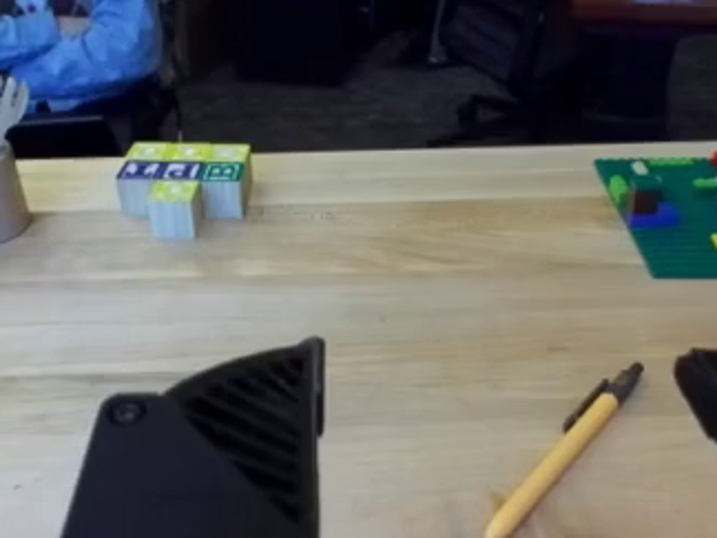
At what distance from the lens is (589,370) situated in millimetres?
445

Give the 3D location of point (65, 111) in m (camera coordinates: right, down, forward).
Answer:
(-0.518, -0.277, 1.411)

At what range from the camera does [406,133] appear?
2.77 m

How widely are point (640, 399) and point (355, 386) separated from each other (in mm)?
149

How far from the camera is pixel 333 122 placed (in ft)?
9.30

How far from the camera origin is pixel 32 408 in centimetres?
41.5

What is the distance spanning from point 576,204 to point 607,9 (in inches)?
35.12

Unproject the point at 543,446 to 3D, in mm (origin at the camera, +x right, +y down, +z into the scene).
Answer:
(91, 87, 399)

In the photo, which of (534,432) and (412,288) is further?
(412,288)

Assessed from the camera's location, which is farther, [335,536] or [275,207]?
[275,207]

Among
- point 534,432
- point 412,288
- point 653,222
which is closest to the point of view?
point 534,432

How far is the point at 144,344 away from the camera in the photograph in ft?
1.51

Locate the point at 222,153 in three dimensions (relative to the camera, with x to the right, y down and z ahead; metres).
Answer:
(-0.102, -0.086, 0.601)

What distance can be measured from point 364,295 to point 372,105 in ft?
8.32

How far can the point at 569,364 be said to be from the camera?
0.45 meters

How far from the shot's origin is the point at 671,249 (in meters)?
0.54

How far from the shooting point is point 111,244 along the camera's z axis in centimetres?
54.7

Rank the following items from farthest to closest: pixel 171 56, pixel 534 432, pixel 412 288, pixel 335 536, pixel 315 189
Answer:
pixel 171 56, pixel 315 189, pixel 412 288, pixel 534 432, pixel 335 536

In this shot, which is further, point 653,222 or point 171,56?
point 171,56

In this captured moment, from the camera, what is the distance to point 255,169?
644 mm

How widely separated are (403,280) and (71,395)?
0.21m

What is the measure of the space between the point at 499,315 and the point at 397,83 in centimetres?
273.8

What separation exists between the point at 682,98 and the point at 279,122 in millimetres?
1386
